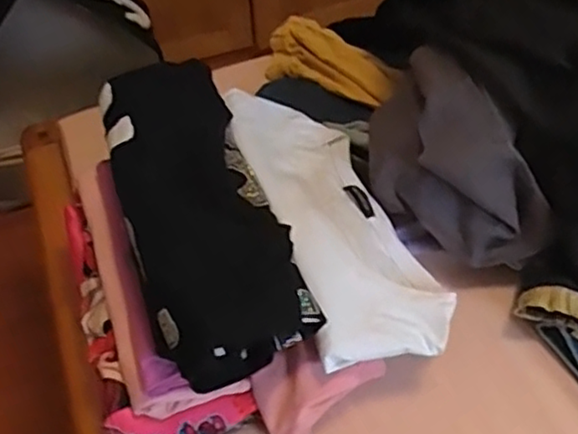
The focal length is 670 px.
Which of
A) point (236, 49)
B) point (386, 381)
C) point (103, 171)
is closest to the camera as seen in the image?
point (386, 381)

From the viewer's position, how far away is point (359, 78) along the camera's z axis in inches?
38.13

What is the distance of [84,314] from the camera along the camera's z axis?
694 millimetres

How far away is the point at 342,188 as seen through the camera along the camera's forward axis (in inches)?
28.78

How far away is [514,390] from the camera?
0.716 meters

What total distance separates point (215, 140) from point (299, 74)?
32.1 cm

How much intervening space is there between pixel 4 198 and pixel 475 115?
3.666 ft

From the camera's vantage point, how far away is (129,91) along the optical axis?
0.675m

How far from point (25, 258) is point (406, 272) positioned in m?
1.105

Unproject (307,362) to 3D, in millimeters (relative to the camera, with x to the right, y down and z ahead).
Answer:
(17, 132, 608)

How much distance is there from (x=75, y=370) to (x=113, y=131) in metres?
0.260

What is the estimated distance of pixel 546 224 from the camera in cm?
69.1

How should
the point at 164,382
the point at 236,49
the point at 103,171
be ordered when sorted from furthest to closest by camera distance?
1. the point at 236,49
2. the point at 103,171
3. the point at 164,382

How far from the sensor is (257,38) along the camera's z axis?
1.674 m

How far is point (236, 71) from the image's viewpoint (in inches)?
40.37

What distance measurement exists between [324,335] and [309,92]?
466 millimetres

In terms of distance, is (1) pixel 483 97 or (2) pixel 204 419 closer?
(2) pixel 204 419

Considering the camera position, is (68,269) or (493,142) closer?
(493,142)

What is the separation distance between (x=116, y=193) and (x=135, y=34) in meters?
0.718

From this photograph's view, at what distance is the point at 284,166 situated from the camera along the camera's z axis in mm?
739

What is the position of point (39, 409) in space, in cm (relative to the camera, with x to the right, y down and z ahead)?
(-51.5, 39.7, 138.9)

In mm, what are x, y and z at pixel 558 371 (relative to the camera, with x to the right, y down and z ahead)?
(284, 163, 704)

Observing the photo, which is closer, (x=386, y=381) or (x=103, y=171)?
(x=386, y=381)
